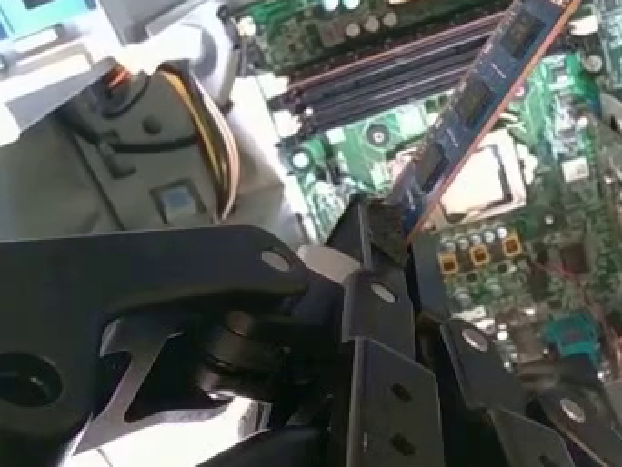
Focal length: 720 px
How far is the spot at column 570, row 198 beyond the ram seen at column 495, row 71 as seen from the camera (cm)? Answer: 23.5 centimetres
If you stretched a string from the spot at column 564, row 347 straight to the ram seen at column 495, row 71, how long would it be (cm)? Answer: 29.3 centimetres
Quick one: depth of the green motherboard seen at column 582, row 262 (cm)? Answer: 40.2 centimetres
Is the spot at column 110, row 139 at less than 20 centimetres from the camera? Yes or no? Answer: no
